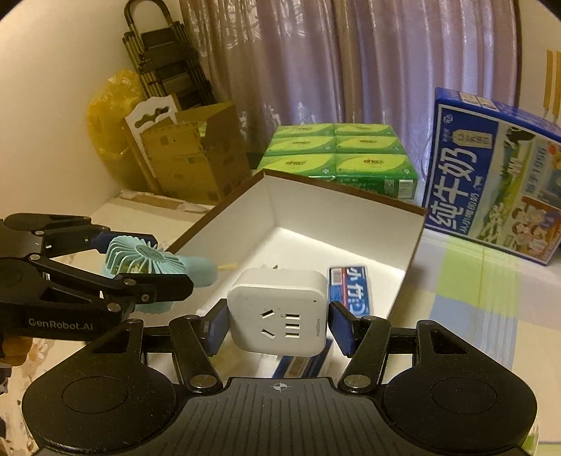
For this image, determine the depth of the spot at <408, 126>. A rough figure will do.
I'd say 115 cm.
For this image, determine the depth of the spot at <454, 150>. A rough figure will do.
I'd say 29 cm.
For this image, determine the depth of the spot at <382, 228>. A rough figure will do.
I'd say 33 cm.
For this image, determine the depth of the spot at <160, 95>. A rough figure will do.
I'd say 127 cm.
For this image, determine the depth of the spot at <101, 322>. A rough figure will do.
I'd say 10 cm.
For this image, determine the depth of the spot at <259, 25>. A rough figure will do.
I'd say 107 cm.
